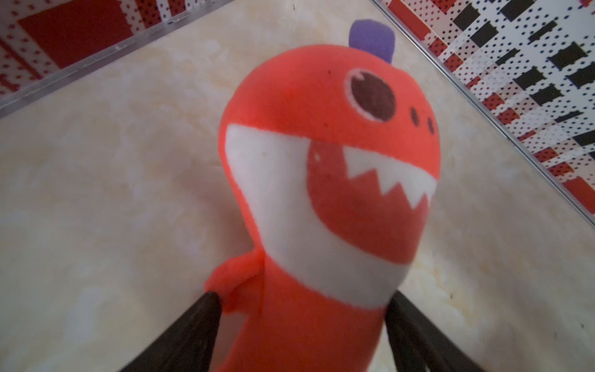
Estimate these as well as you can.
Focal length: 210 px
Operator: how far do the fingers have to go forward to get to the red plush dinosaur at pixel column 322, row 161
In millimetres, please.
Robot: Approx. 6 millimetres.
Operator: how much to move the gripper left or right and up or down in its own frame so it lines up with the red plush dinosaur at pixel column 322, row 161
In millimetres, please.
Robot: Right 7 millimetres and up 62 millimetres.
